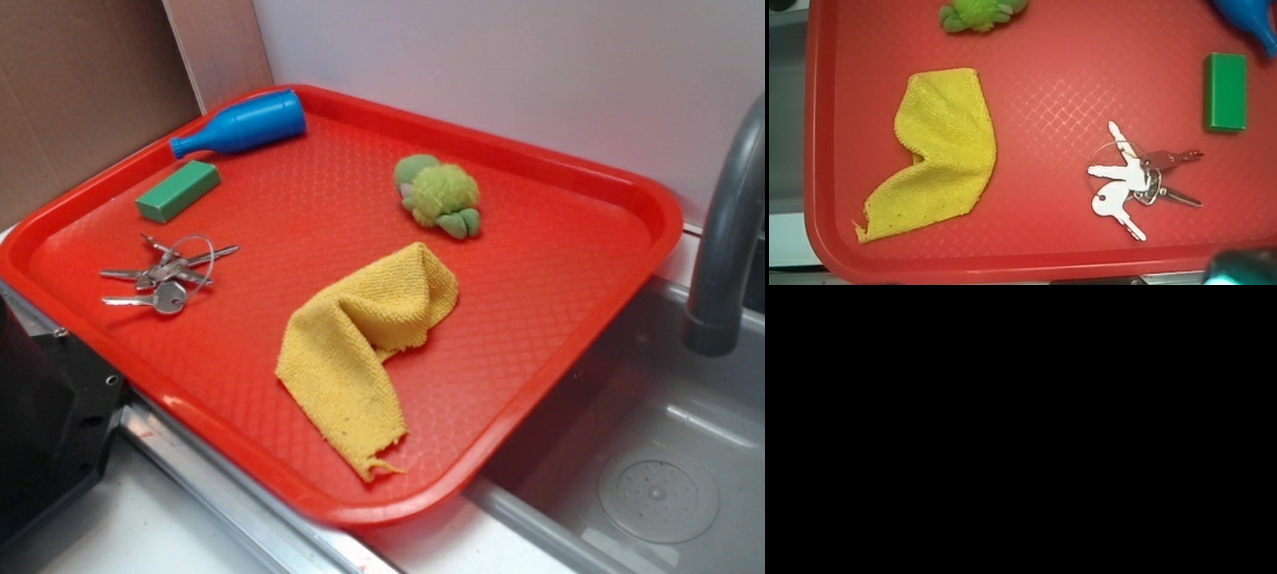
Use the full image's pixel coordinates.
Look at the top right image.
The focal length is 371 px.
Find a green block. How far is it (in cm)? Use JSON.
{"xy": [1224, 92], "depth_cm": 29.2}
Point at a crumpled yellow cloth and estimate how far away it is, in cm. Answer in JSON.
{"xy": [936, 154], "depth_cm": 26.9}
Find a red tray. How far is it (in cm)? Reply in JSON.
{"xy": [1067, 236], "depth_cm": 29.0}
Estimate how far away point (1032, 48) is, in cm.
30.3
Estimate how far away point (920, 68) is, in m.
0.299
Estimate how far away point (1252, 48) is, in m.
0.309
